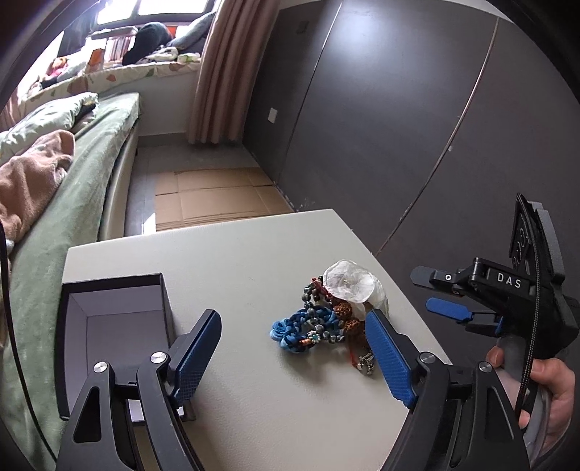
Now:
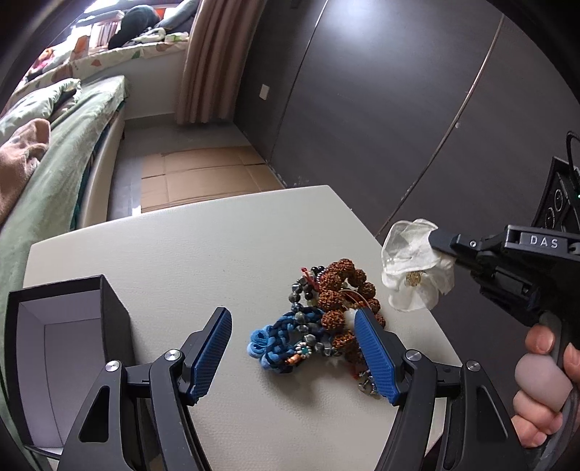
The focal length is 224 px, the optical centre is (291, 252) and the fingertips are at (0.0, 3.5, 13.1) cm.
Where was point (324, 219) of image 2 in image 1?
[328, 239]
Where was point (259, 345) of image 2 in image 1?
[279, 331]
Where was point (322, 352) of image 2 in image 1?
[328, 339]
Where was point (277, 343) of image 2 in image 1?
[292, 330]
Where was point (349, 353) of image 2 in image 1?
[352, 336]
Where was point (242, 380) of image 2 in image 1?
[264, 359]
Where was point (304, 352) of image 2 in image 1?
[314, 338]
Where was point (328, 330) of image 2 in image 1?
[339, 317]
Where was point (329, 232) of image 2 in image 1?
[333, 249]
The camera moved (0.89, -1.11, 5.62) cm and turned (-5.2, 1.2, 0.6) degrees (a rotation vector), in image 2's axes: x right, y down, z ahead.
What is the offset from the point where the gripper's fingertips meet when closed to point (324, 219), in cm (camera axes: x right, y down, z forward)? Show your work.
Match in image 1: (328, 239)
Lens distortion: small
Without the rotation = (328, 239) rotated by (5.2, -1.2, -0.6) degrees = (323, 218)
Parallax in x = 323 - 324 = -1 px, too small to triangulate
Estimated depth ~ 28.5 cm
Right of the camera = (x - centre x) * depth / focal length = (324 - 291) * 28.5 / 224 = 4.2 cm
Down from the camera = (y - centre y) * depth / focal length = (219 - 252) * 28.5 / 224 = -4.2 cm
Offset = (right, down, depth) - fingertips = (4.2, -4.2, 28.5) - (0.0, 3.5, 13.1) = (4.2, -7.7, 15.4) cm
Between the fingers? no
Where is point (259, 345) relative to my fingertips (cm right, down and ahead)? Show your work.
Match in image 1: (279, 331)
Lens distortion: small
Without the rotation = (279, 331) rotated by (5.2, -1.2, -0.6) degrees = (275, 309)
Parallax in y = 309 - 345 = -36 px
Pixels from centre = 309 - 252 = 57 px
Depth = (focal length * move down - pixels from centre * move ahead) / parallax = (224 * (-1.11) - 57 * 5.62) / (-36) = (-248.64 - 320.34) / (-36) = -568.98 / (-36) = 15.8 cm
Right of the camera ~ -2.5 cm
Down from the camera ~ 7.0 cm
Offset = (right, down, depth) - fingertips = (-2.5, 7.0, 15.8) - (0.0, 3.5, 13.1) = (-2.5, 3.5, 2.7) cm
Between the fingers? no
